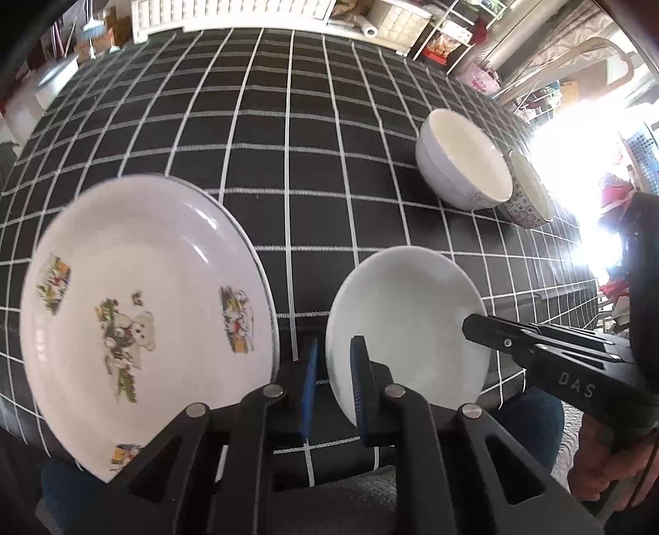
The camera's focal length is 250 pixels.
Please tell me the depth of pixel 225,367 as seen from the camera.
about 12.7 cm
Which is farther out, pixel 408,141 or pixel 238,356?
pixel 408,141
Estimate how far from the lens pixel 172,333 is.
about 12.9 cm
